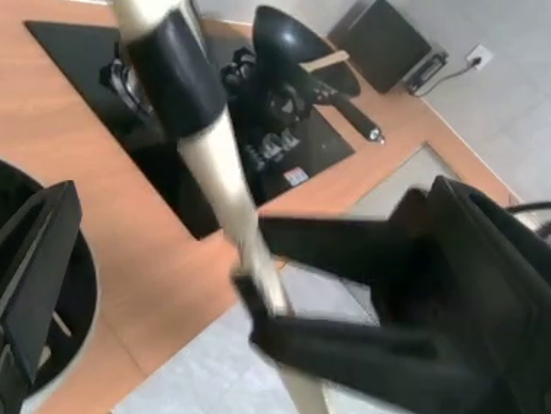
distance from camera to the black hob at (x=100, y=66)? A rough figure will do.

769 mm

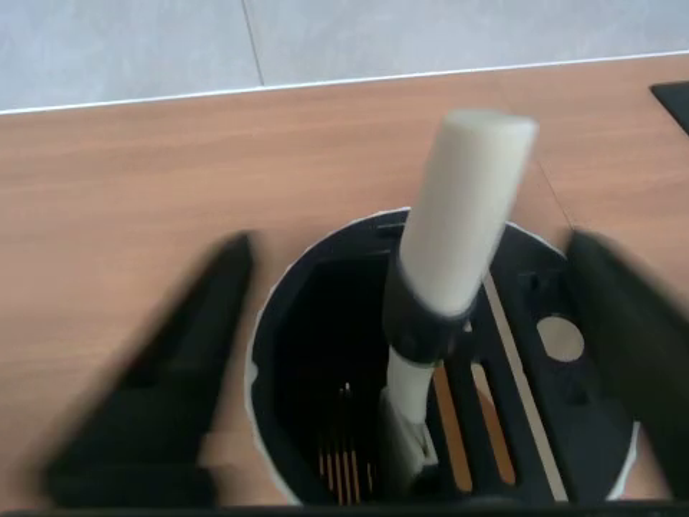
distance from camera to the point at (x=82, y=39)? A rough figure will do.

559 mm

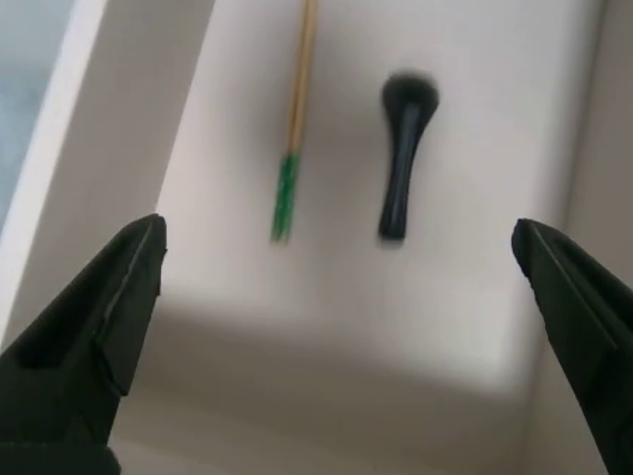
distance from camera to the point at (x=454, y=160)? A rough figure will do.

399 mm

